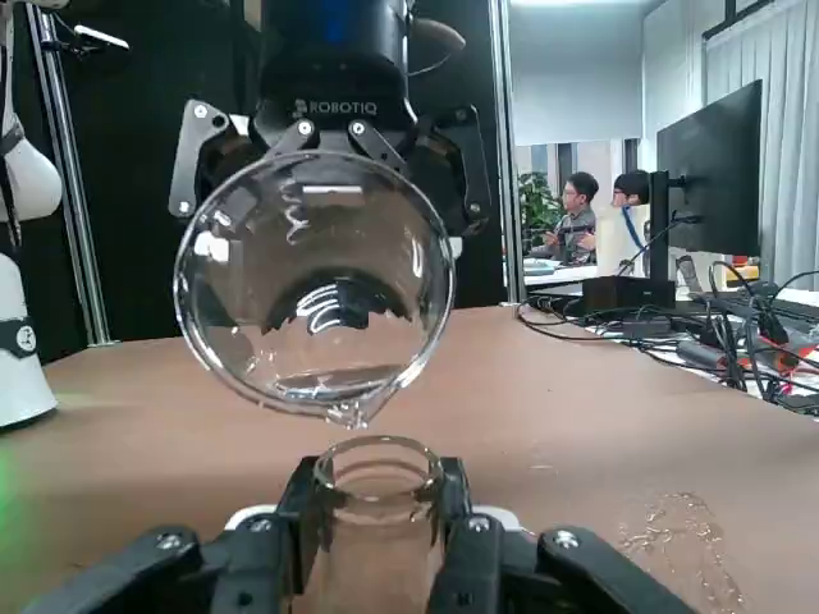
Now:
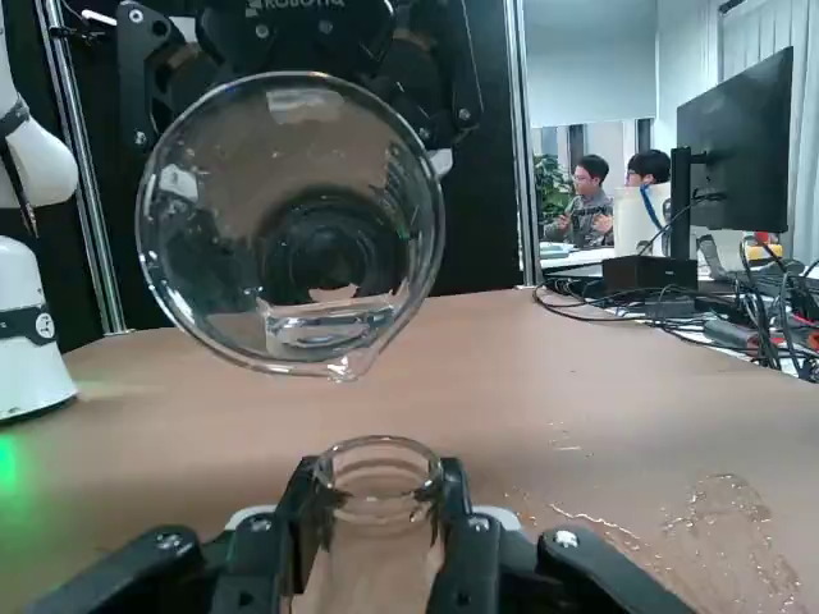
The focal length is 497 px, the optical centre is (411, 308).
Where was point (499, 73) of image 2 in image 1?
[485, 95]
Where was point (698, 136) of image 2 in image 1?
[675, 161]
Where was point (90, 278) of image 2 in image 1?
[75, 290]
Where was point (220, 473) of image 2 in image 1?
[197, 489]
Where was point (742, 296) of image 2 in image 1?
[713, 317]
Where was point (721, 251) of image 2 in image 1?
[699, 272]
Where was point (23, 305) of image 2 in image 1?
[5, 317]
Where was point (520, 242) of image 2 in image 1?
[504, 259]
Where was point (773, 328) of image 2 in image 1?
[742, 349]
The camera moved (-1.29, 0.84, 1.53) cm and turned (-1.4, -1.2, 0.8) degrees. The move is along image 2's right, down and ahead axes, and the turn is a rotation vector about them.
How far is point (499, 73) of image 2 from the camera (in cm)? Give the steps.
Same point in image 1: (485, 95)
Lens distortion: small
Without the rotation = (485, 95) rotated by (1.4, 1.2, -0.8) degrees = (493, 79)
Shift in x = 493 - 499 = -6 px, too small to triangulate
Depth by eye ≈ 132.9 cm
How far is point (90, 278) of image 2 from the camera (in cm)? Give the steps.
Same point in image 1: (75, 290)
Lens distortion: small
Without the rotation = (75, 290) rotated by (1.4, 1.2, -0.8) degrees = (89, 283)
Shift in y = 283 - 278 = 5 px, too small to triangulate
Depth by eye ≈ 128.6 cm
